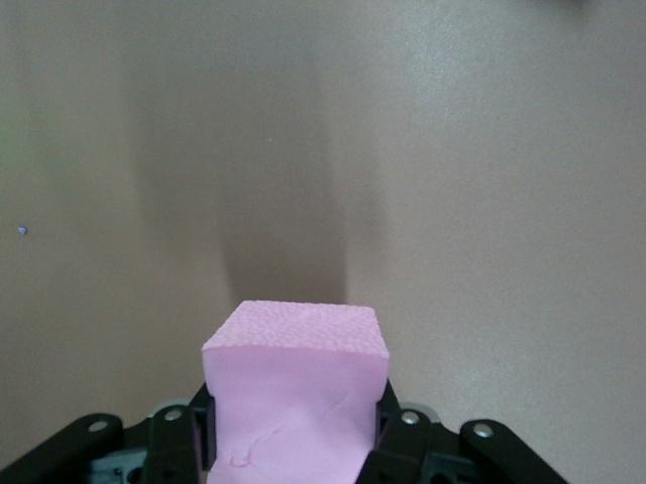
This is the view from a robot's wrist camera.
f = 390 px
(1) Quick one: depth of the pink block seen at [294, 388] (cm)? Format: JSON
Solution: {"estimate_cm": 12.2}
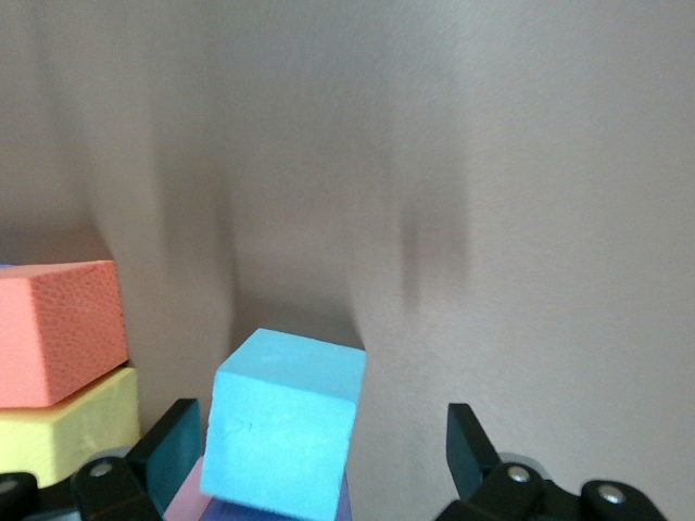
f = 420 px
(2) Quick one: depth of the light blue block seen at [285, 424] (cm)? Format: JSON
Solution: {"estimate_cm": 15.6}
